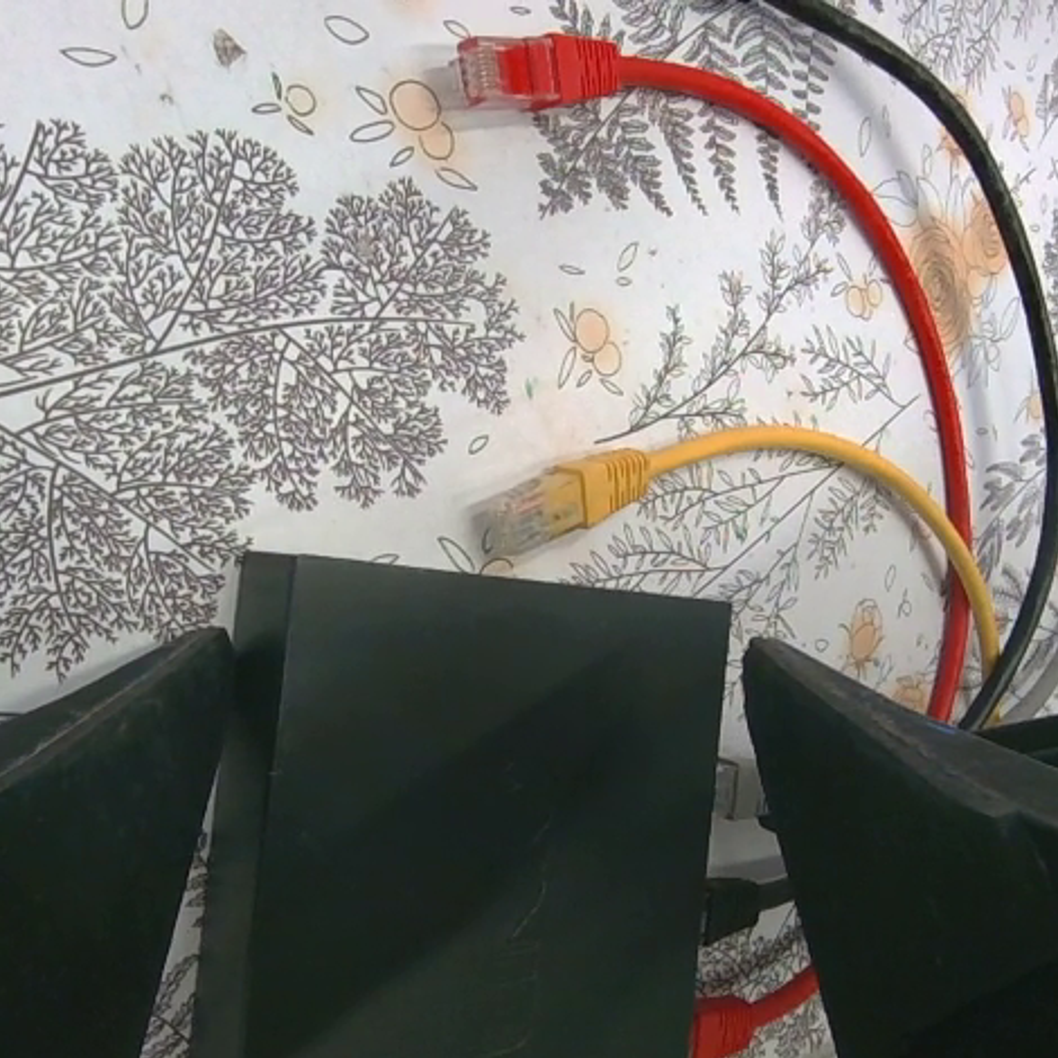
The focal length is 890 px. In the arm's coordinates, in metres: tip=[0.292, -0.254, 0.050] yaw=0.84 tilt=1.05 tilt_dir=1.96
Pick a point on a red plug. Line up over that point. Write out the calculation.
Red plug: pixel (554, 68)
Going straight down, the gripper lands at: (480, 653)
Gap right in the picture ≈ 0.024 m
Gap up in the picture ≈ 0.114 m
Picture right, in the arm's axes = (cos(yaw), sin(yaw)) = (cos(0.84), sin(0.84)) = (0.667, 0.745)
Picture up, in the arm's axes = (-sin(yaw), cos(yaw)) = (-0.745, 0.667)
Move = gap right × picture right + gap up × picture up = 0.024 × (0.667, 0.745) + 0.114 × (-0.745, 0.667) = (-0.069, 0.094) m
Target = tip + move = (0.292, -0.254) + (-0.069, 0.094) = (0.223, -0.160) m
Distance to move = √((-0.069)² + 0.094²) = 0.117 m
Lined up to begin with (within 0.02 m)? 0.117 ≥ 0.02, so no
